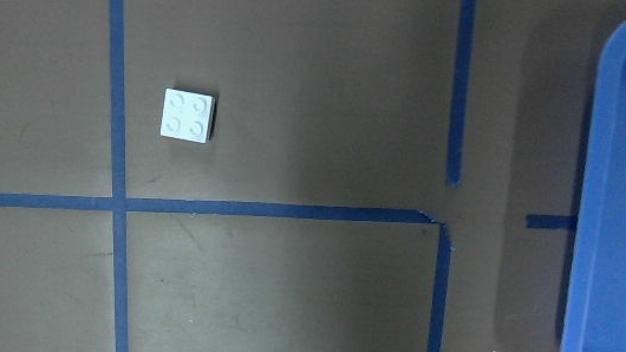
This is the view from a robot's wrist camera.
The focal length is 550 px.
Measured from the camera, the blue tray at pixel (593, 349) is 38.9 centimetres away.
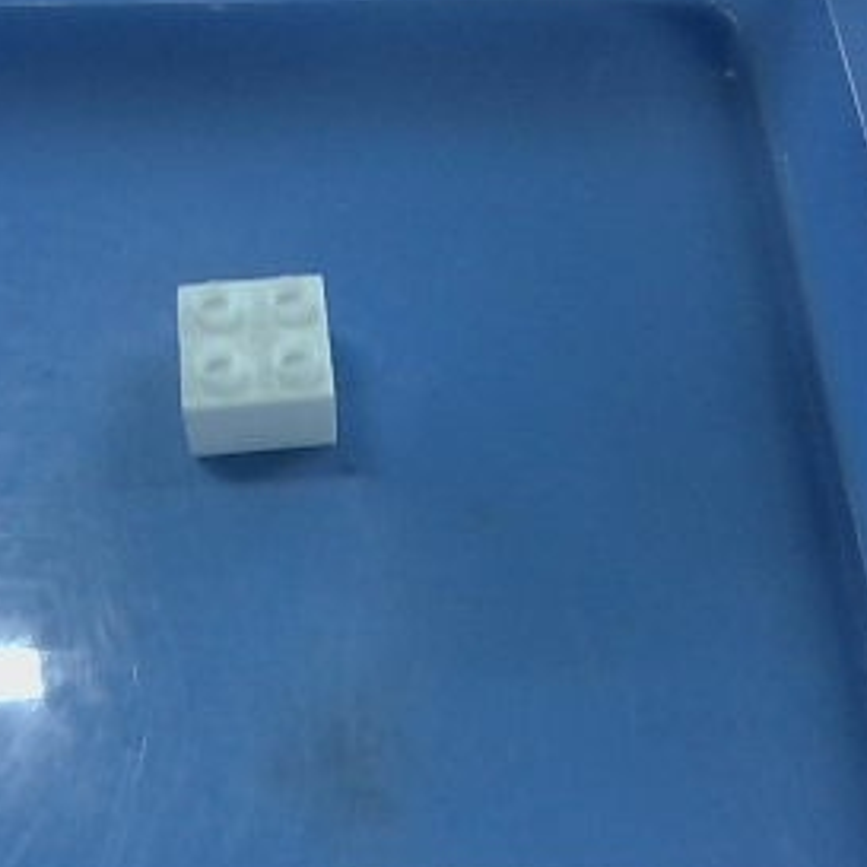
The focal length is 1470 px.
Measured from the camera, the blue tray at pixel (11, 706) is 28.8 centimetres away.
